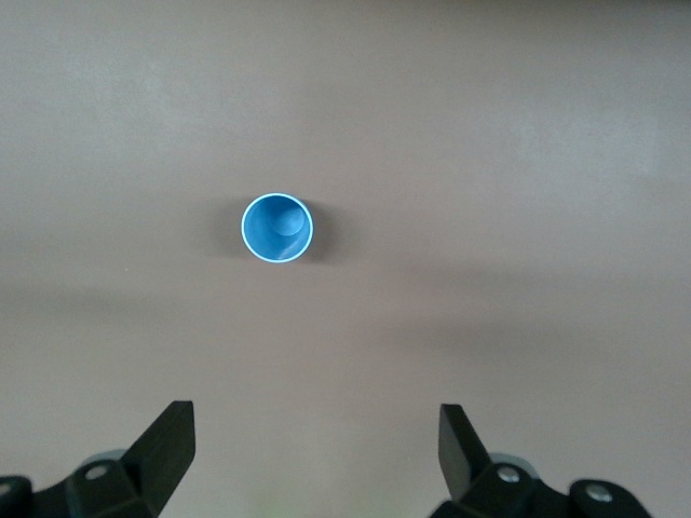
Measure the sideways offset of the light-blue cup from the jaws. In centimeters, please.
8.1 cm left

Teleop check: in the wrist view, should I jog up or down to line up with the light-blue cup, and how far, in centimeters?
6.7 cm up

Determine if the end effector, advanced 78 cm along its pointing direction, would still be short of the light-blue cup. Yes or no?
no

